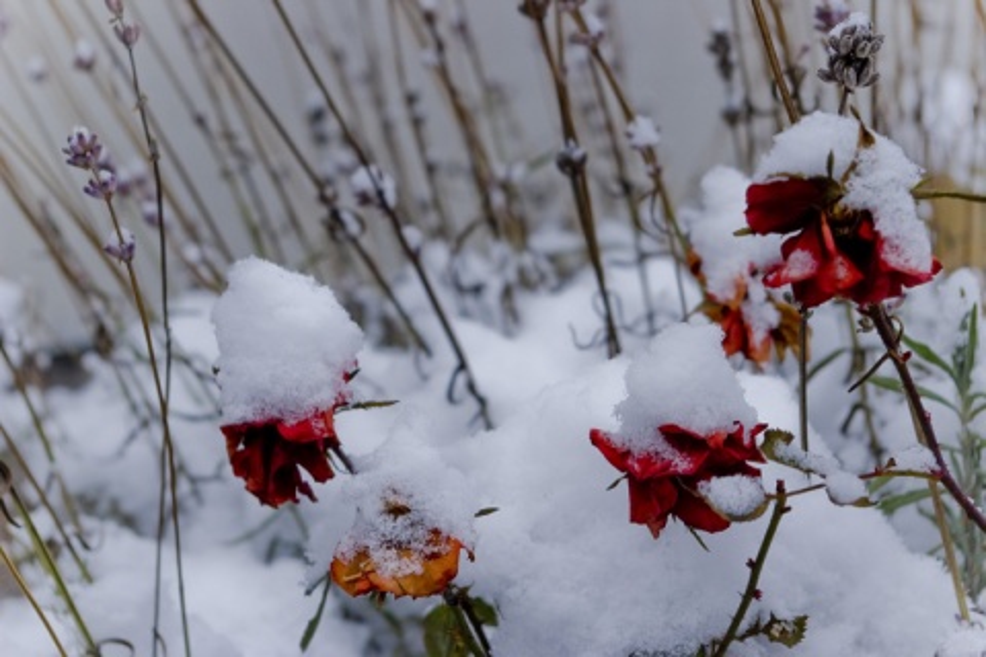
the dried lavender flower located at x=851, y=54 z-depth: 55 cm
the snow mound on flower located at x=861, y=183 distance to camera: 54 cm
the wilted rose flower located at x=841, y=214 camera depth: 54 cm
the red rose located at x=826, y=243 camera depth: 53 cm
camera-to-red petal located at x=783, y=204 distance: 53 cm
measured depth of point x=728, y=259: 72 cm
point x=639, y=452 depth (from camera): 58 cm
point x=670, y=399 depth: 58 cm
